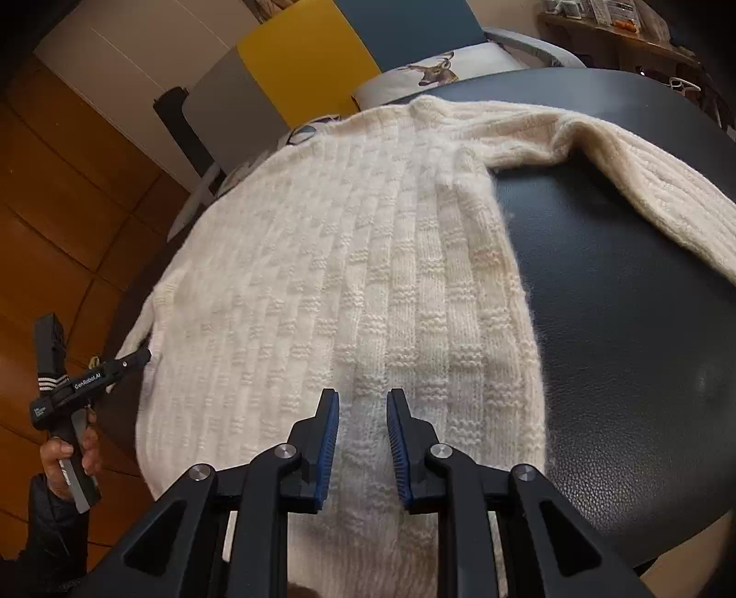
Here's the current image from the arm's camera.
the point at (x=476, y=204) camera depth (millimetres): 155
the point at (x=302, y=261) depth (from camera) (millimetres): 218
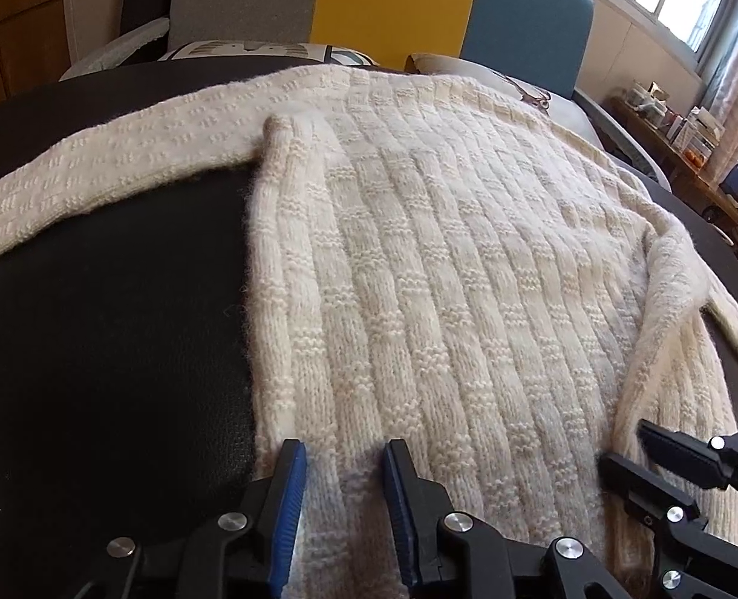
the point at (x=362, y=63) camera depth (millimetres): 708
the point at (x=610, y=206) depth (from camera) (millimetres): 282
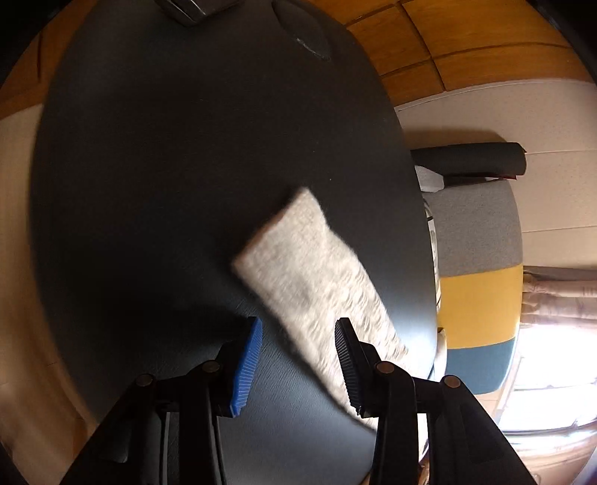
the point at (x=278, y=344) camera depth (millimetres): 147
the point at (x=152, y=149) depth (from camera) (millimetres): 97
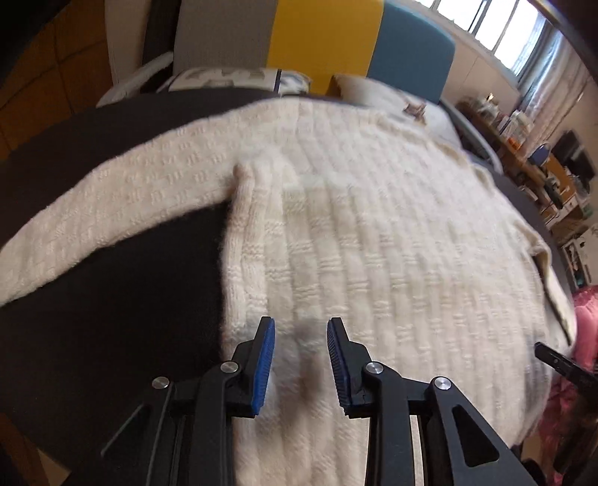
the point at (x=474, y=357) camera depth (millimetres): 146
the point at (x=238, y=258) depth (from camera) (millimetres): 146
